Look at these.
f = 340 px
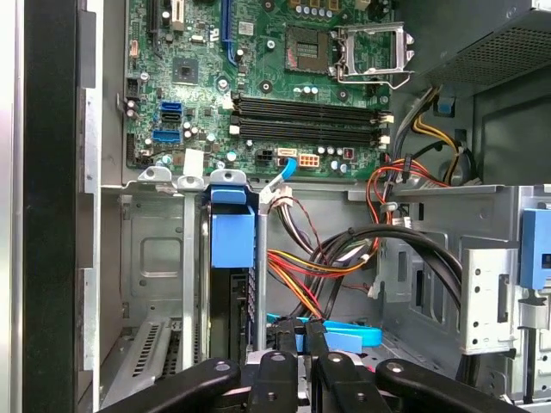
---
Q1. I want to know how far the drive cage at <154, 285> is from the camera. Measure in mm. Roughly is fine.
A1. About 309 mm

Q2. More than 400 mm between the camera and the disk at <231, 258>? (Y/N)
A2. N

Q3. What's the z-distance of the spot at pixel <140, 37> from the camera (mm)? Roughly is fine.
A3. About 288 mm

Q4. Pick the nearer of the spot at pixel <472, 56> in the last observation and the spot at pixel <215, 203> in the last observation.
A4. The spot at pixel <215, 203> in the last observation

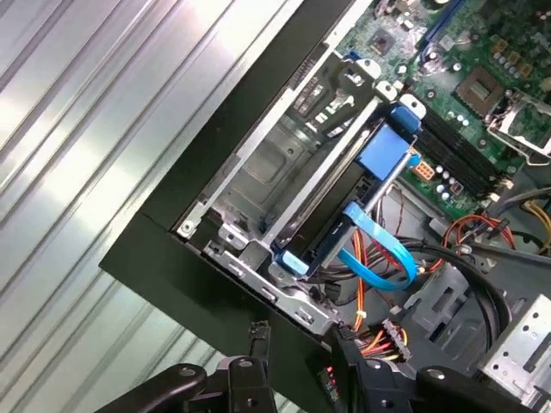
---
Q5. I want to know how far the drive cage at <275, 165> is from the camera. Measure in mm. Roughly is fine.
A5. About 347 mm

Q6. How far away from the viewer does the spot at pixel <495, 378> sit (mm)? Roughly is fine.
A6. About 208 mm

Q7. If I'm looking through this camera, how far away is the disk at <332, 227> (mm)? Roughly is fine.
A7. About 202 mm

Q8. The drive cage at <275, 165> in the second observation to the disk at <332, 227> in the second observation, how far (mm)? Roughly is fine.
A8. About 159 mm

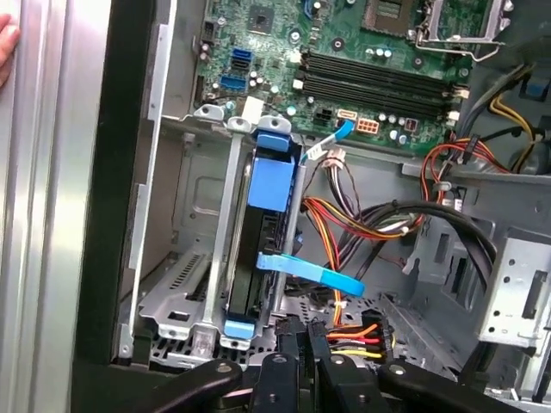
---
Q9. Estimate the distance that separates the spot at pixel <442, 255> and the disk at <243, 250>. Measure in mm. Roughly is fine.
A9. About 193 mm

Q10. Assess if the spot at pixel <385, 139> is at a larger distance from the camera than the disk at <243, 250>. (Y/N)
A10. Y

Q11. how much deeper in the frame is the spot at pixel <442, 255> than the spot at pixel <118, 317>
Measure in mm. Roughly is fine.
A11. About 114 mm

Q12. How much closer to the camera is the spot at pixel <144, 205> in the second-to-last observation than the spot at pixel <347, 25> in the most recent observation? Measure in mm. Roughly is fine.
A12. 134 mm

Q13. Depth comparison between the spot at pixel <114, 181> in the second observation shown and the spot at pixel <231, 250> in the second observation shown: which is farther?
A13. The spot at pixel <114, 181> in the second observation shown

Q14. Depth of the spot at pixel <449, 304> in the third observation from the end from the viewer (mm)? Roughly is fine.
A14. About 250 mm

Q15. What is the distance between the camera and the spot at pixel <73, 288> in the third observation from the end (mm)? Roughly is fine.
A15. About 139 mm

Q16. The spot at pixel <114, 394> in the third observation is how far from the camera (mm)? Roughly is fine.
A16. About 181 mm

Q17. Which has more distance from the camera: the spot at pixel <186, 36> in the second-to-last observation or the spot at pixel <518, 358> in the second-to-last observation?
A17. The spot at pixel <186, 36> in the second-to-last observation

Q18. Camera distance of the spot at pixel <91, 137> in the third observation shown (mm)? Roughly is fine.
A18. About 331 mm

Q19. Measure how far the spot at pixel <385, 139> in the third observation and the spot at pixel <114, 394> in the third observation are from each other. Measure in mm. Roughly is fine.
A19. About 287 mm

